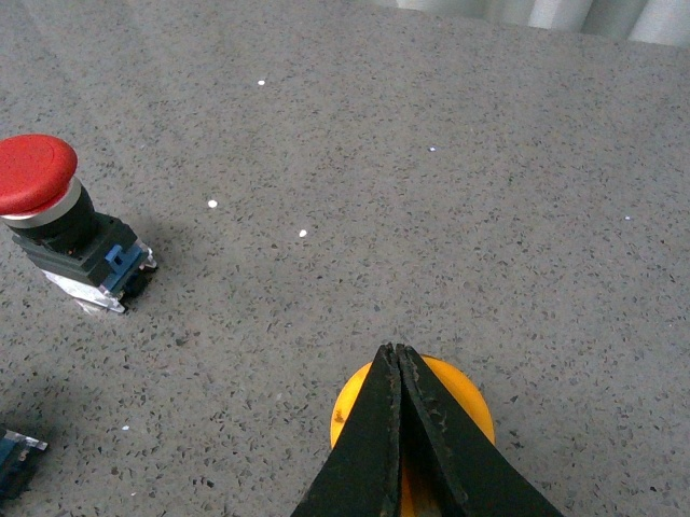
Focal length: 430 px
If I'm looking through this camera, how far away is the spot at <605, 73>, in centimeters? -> 30.5 cm.
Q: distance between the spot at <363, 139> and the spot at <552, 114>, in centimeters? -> 12.7 cm.
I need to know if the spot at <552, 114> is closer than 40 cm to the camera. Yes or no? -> Yes.
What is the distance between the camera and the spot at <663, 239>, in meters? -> 0.223 m.
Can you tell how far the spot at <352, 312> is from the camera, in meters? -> 0.203 m.
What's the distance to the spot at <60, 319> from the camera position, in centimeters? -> 20.3 cm.
